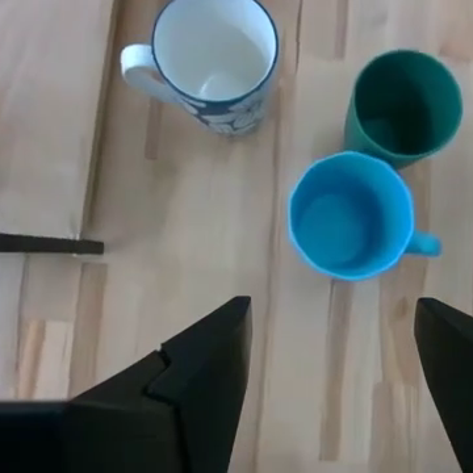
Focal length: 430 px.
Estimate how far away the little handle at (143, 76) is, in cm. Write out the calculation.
True span ≈ 3.9 cm
Edge pixels: (129, 46), (153, 96)
Span in the image = sqrt((153 - 129)^2 + (96 - 46)^2) = 55 px
Depth = focal length * true span / span in the image = 430 * 3.9 / 55 = 30.5 cm
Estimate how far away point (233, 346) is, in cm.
8.6
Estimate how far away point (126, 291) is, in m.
0.371
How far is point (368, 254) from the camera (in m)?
0.352
